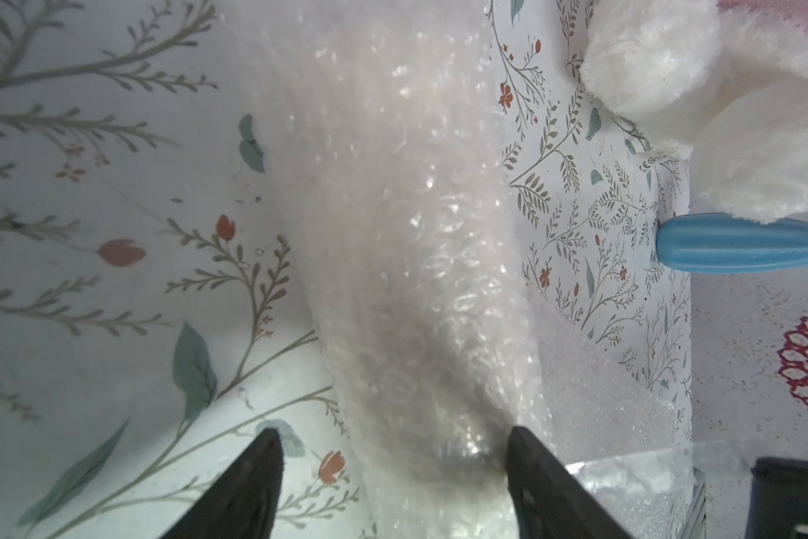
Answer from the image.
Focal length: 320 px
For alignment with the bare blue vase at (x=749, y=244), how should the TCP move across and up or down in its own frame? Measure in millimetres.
The gripper should go 331 mm to the right and 36 mm down.
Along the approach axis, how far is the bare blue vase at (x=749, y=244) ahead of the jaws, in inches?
Still 8.4 in.
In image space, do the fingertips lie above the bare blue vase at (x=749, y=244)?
No.
